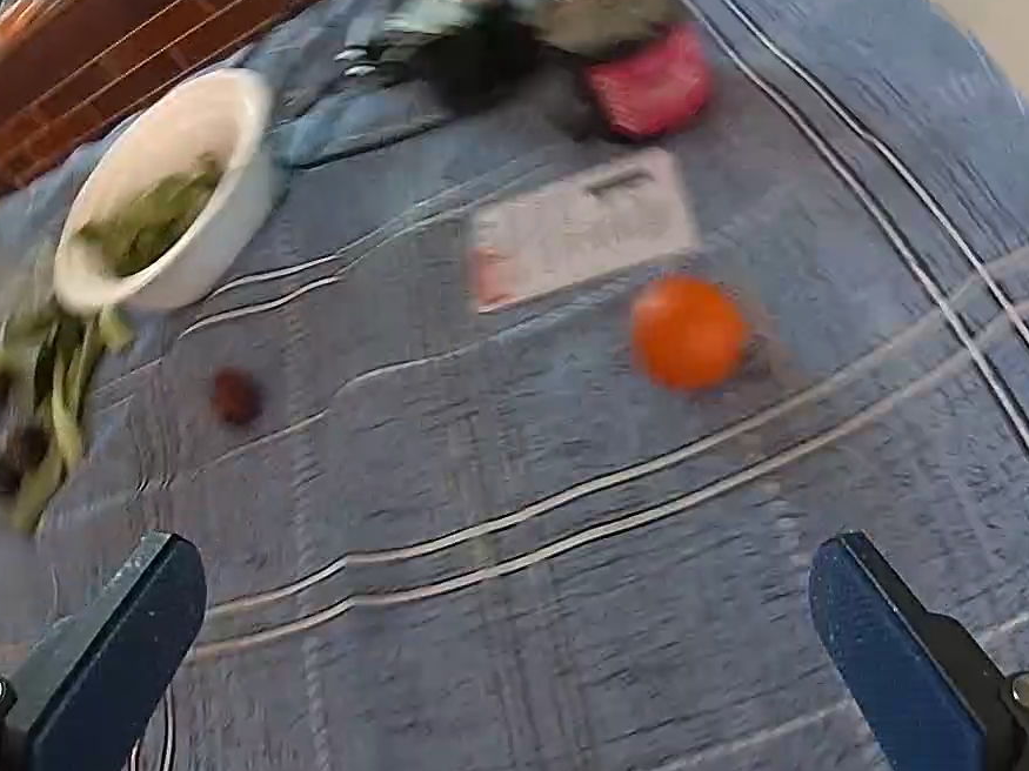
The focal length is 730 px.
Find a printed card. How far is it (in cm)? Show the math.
Pixel: (582, 233)
Edges: (470, 261), (687, 196)
Apparent size = sqrt((687 - 470)^2 + (261 - 196)^2) = 227 px
True size: about 8.8 cm
Depth = focal length * true size / apparent size = 730 * 8.8 / 227 = 28.3 cm
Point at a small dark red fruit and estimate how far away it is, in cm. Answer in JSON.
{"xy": [238, 397], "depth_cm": 28.1}
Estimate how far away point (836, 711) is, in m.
0.15
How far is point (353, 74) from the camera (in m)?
0.41
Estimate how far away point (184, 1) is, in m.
0.88
